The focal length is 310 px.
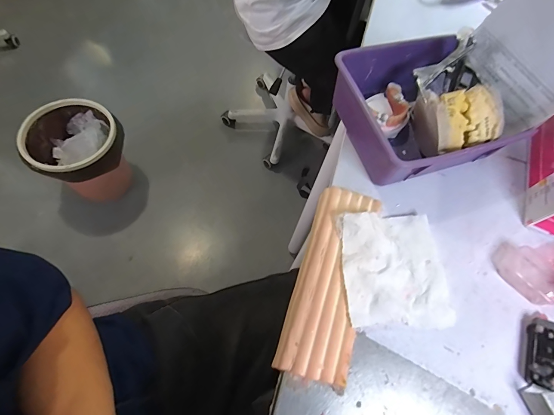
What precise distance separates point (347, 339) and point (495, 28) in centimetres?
39.0

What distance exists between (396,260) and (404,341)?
0.250 ft

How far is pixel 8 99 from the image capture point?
4.708 feet

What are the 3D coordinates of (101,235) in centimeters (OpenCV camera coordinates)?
(-65.3, 10.5, 115.3)

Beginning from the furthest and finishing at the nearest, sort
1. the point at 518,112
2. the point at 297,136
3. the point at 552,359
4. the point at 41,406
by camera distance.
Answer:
the point at 297,136
the point at 518,112
the point at 552,359
the point at 41,406

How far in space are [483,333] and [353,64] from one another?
1.042ft

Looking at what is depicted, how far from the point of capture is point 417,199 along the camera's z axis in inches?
13.90

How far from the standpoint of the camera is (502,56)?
1.176 ft

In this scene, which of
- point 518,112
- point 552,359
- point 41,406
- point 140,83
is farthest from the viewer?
point 140,83

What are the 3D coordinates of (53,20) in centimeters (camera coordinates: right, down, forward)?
(-115.5, -96.6, 159.8)

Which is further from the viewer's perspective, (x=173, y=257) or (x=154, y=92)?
(x=154, y=92)

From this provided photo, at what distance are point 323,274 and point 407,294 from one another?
85mm

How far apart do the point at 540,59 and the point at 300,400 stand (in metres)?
0.419

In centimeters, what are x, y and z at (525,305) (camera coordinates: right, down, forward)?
(25.3, 10.0, 31.5)

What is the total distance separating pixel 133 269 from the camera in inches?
43.03

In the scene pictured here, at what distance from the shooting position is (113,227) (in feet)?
3.853

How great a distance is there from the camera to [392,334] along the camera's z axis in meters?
0.288

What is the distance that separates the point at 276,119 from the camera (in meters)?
1.398

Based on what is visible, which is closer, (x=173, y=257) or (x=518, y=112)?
(x=518, y=112)

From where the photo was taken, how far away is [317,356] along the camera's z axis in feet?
0.879

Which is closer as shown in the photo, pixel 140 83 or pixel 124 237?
pixel 124 237

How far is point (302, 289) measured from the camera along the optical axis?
0.297 m

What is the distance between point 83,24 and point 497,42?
1.935m
